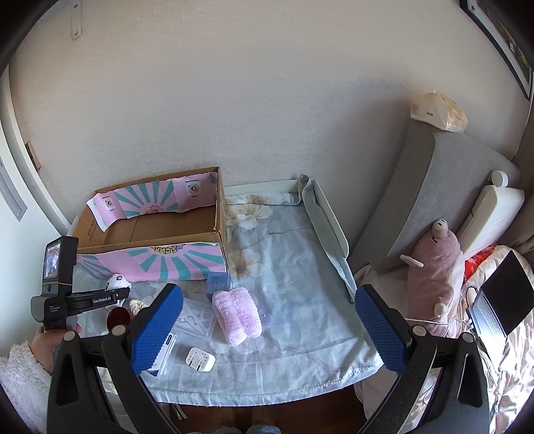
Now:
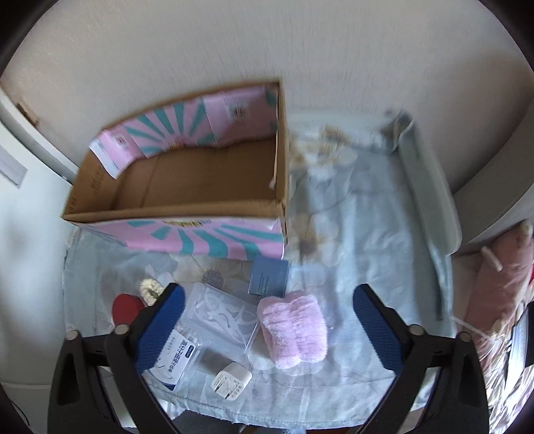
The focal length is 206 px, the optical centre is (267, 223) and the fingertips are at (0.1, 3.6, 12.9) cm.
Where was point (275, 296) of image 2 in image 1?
[222, 290]
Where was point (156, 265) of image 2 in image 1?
[140, 291]
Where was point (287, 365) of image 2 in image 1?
[237, 338]
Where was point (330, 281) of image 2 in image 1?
[258, 286]
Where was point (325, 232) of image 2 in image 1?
[252, 258]
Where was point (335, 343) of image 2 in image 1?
[269, 325]
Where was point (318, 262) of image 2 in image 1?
[249, 276]
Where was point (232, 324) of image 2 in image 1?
[198, 322]
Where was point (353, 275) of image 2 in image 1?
[274, 282]
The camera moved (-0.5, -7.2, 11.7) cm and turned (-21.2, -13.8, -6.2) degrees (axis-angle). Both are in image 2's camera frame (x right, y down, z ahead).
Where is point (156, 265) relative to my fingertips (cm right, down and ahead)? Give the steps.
In image 1: (140, 291)
Lens distortion: too large to triangulate
Estimated depth ≈ 22.6 cm
Right of the camera ≈ -14.0 cm
Down from the camera ≈ 5.3 cm
Offset = (right, down, depth) − fingertips = (-14.0, 5.3, 22.6) − (0.1, 3.6, 12.9) = (-14.1, 1.7, 9.7) cm
Is that point where the fingertips would close? no
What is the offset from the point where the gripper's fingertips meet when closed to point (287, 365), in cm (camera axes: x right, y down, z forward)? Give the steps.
In image 1: (237, 338)
Lens distortion: too large to triangulate
Estimated depth ≈ 14.6 cm
Right of the camera ≈ 1.7 cm
Down from the camera ≈ 12.2 cm
Offset = (right, down, depth) − fingertips = (1.7, 12.2, 14.6) − (0.1, 3.6, 12.9) = (1.6, 8.6, 1.7) cm
Is that point where the fingertips would close? no
